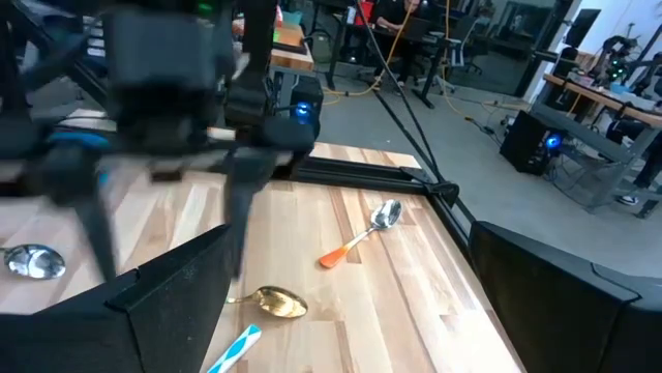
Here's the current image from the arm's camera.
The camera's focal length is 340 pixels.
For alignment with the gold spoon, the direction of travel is left.
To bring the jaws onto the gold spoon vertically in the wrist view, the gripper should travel 0.207 m down.
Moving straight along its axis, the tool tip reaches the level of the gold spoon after 0.225 m.
